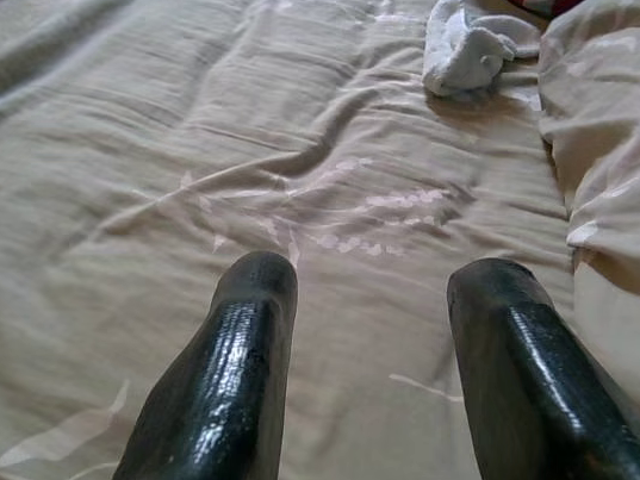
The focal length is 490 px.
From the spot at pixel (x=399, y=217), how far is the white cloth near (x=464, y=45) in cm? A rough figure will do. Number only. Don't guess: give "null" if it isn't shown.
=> 21
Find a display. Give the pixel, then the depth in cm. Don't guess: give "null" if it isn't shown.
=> null
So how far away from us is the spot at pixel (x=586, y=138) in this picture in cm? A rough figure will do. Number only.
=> 38
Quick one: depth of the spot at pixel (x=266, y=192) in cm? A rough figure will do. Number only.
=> 39
